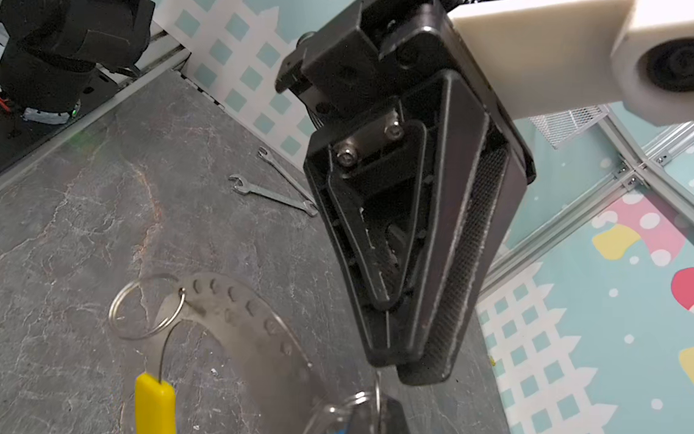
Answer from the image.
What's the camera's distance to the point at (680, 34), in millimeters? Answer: 92mm.
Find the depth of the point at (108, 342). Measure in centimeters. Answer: 33.4cm.
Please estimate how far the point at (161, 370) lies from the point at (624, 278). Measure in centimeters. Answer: 70.5cm.
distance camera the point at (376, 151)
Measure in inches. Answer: 5.6in.
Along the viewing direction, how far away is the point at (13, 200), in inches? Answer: 13.8in.
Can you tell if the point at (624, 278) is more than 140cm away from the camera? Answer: No.
